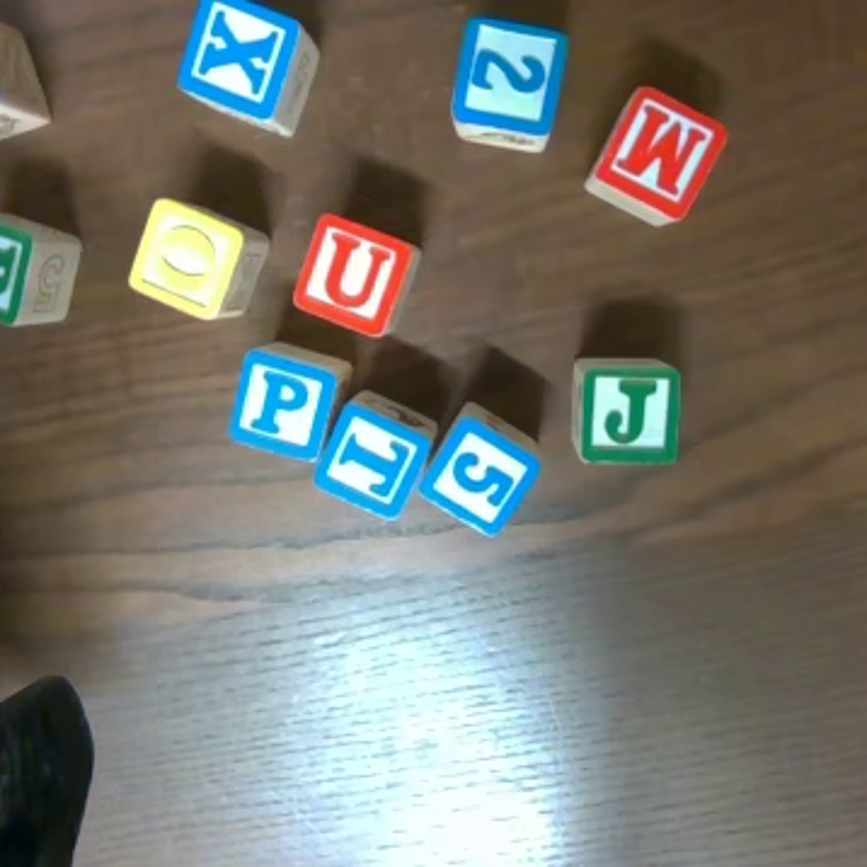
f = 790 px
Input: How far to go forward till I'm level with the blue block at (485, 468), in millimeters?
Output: The blue block at (485, 468): 151 millimeters.
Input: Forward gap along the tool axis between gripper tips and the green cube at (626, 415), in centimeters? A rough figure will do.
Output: About 15 centimeters along the axis.
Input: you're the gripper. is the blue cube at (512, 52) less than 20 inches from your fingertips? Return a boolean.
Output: true
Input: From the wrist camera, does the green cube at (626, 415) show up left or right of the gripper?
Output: Right, that's it.
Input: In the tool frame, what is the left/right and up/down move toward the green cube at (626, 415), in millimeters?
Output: Move 51 millimeters right and 26 millimeters down.
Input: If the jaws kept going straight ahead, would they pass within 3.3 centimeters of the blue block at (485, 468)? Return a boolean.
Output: false
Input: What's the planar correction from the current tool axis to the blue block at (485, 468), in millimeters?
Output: Go 7 millimeters right and 43 millimeters down.
